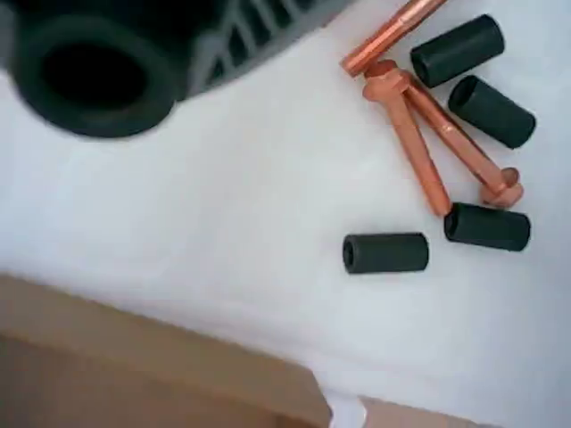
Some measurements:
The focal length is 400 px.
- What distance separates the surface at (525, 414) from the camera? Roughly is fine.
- Approx. 27 centimeters.
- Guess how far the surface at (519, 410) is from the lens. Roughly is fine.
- Approx. 27 centimeters.
